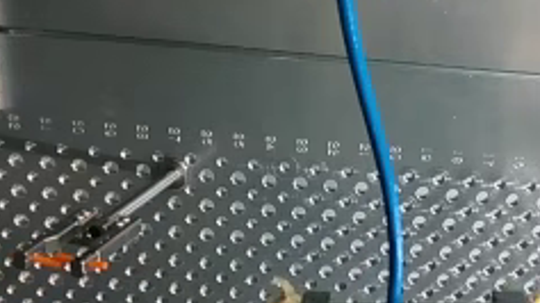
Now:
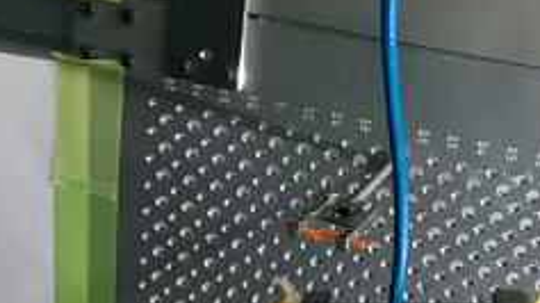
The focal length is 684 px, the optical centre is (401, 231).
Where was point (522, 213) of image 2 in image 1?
[323, 204]
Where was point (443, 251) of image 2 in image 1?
[249, 254]
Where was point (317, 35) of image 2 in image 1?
[72, 42]
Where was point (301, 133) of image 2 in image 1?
[74, 149]
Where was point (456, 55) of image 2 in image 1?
[226, 49]
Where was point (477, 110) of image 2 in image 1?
[258, 104]
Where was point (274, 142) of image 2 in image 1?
[46, 162]
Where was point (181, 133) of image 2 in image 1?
out of view
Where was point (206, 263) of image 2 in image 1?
out of view
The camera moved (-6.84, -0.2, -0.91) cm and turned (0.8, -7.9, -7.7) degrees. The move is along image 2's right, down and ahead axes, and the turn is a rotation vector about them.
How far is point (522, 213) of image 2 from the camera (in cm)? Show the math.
In image 1: (323, 204)
Lens distortion: small
With the camera's turn undone = (323, 204) rotated by (-0.8, 7.9, 7.7) degrees = (421, 210)
Shift in x = 421 - 522 = -101 px
Pixels from centre = 421 - 401 = 20 px
Depth = (focal length * move right - pixels from centre * move ahead) / shift = (684 * (-6.84) - 20 * (-0.91)) / (-101) = (-4678.56 - (-18.2)) / (-101) = -4660.36 / (-101) = 46.1 cm
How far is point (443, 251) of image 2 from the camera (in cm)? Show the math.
In image 1: (249, 254)
Lens distortion: small
With the camera's turn undone = (249, 254) rotated by (-0.8, 7.9, 7.7) degrees = (343, 249)
Shift in x = 343 - 443 = -100 px
Pixels from centre = 343 - 401 = -58 px
Depth = (focal length * move right - pixels from centre * move ahead) / shift = (684 * (-6.84) - (-58) * (-0.91)) / (-100) = (-4678.56 - 52.78) / (-100) = -4731.34 / (-100) = 47.3 cm
